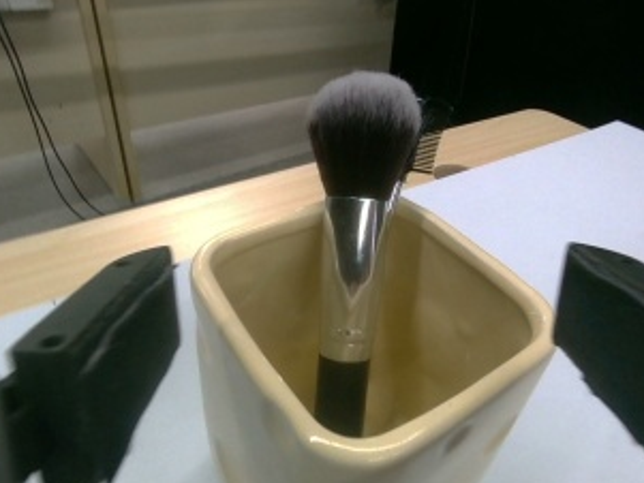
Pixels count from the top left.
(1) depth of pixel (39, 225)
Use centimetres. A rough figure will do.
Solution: Close to 131 centimetres.
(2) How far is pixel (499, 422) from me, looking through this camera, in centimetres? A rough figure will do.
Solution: Approximately 12 centimetres.
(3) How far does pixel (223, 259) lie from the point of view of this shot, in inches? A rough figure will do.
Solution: That's 5 inches.
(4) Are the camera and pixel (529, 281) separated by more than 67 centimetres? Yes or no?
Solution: no
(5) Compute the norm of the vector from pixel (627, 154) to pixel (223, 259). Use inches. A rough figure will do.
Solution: roughly 19 inches
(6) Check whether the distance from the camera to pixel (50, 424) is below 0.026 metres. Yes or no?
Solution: no
